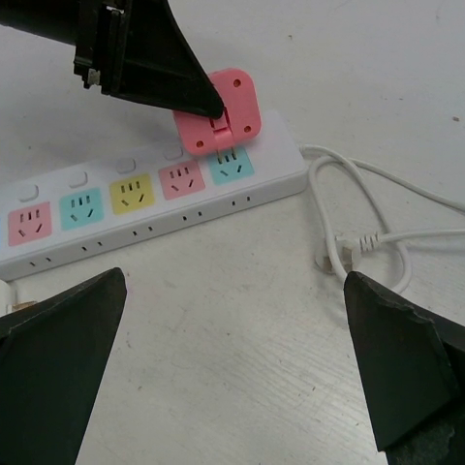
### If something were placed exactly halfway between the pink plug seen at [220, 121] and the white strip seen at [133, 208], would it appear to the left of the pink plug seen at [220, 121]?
yes

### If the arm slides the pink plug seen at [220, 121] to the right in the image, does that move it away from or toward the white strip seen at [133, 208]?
away from

